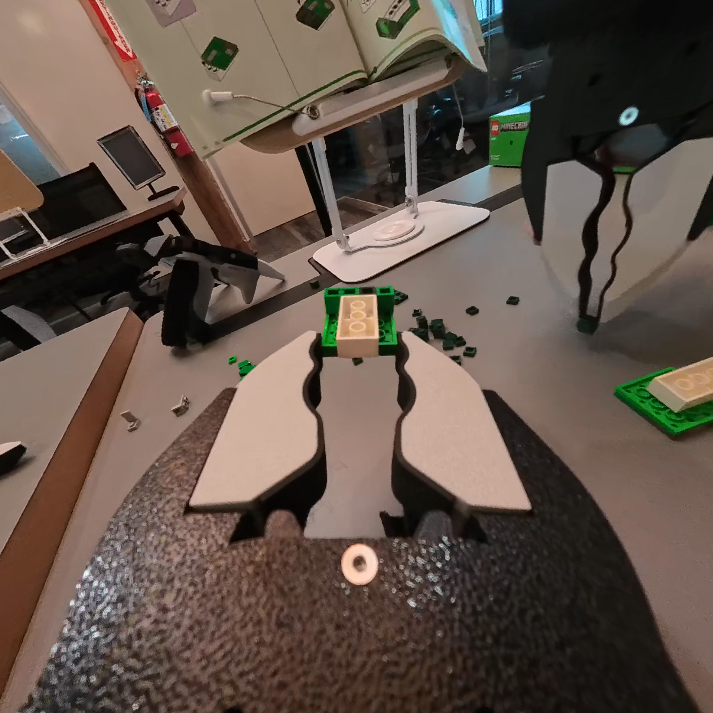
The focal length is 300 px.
how far away is pixel <356, 143> from the camera in this shot
Measure in millimetres. Estimated at 3434 millimetres.
pixel <175, 150> further from lens than pixel <703, 651> Yes.
Please determine how far apart pixel <158, 44> and pixel <703, 651> are. Measure in millimetres. Roughly 465 millimetres in a straight line.
Looking at this photo, is pixel <445, 231> or pixel <158, 44> farther from where the picture was taken? Pixel <445, 231> is farther.
Based on this photo, what's the distance between pixel <445, 231> and pixel <356, 143>? Measure in millimetres. Best guess: 3800 millimetres.
